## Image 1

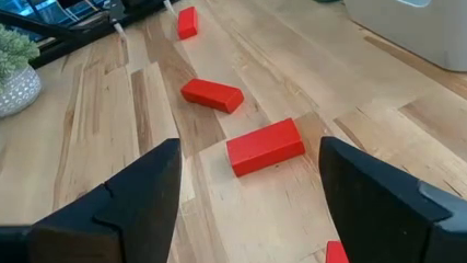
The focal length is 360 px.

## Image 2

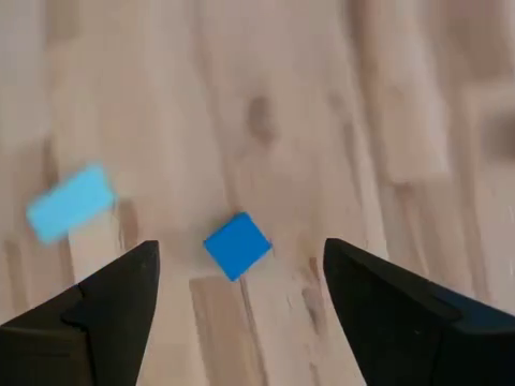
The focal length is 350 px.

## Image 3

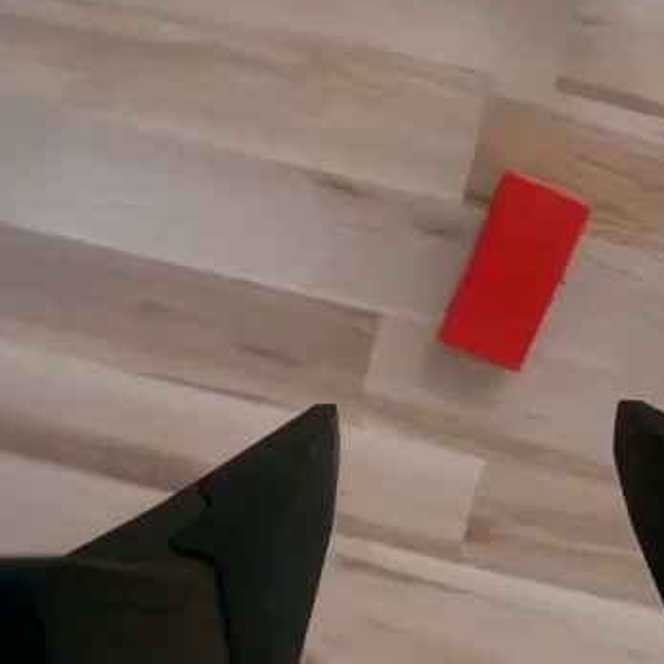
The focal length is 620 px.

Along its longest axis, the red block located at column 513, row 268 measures 6 cm.
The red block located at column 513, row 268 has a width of 3 cm.
